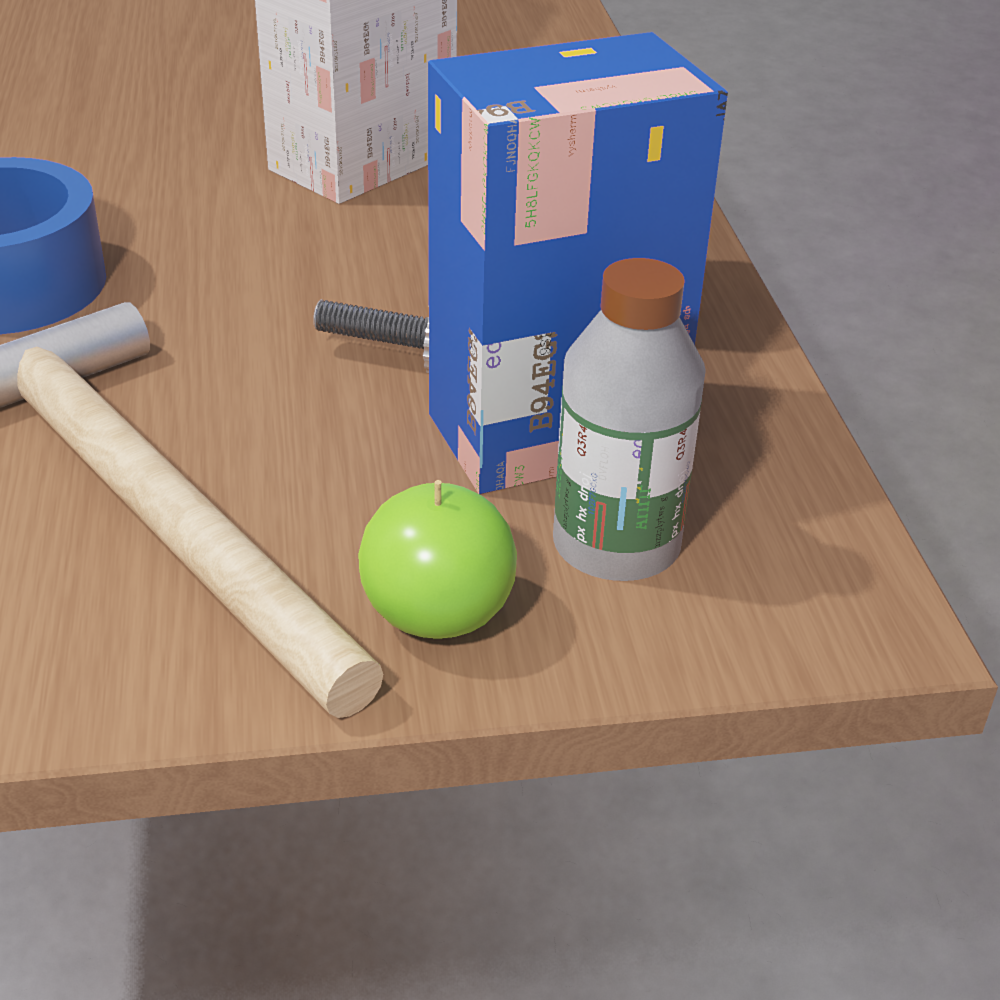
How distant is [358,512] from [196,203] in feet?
0.992

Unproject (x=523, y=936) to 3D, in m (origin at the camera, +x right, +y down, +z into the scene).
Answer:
(0.020, 0.370, 1.225)

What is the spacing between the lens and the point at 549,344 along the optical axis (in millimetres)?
595

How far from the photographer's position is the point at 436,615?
0.531 metres

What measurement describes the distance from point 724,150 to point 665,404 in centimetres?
201.4

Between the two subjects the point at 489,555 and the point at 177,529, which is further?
the point at 177,529

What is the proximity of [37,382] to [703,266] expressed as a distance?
300 millimetres

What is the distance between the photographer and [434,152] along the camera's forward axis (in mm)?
587

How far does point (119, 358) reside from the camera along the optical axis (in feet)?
2.270

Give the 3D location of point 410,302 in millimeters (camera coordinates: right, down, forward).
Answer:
(-47, -103, 756)

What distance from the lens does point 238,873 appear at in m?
1.268

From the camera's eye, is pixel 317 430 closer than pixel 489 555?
No

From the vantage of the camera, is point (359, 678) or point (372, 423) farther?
point (372, 423)

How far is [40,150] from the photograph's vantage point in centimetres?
88.4

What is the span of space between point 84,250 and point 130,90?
0.273 m

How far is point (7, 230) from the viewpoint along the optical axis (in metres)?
0.781

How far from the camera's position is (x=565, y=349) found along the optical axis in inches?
23.63

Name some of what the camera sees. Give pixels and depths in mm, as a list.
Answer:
- hammer (179, 505): 580 mm
